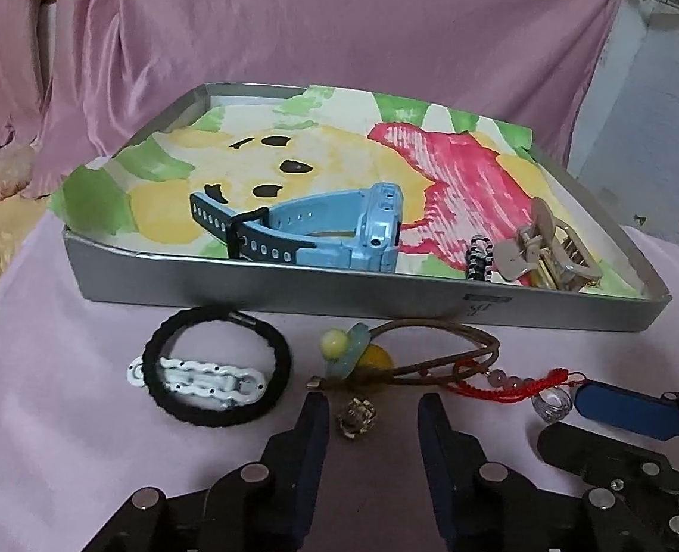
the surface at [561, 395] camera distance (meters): 0.144
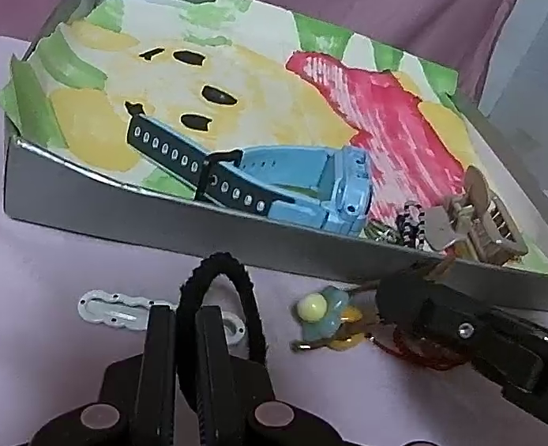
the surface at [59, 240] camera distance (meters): 0.170
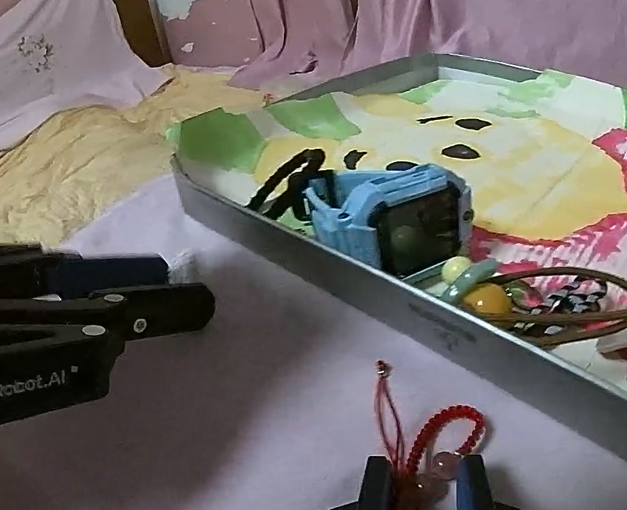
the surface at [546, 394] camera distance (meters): 0.109
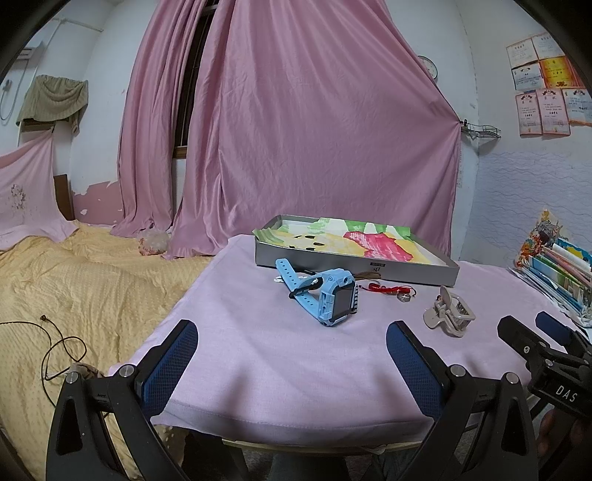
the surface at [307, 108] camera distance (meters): 1.003
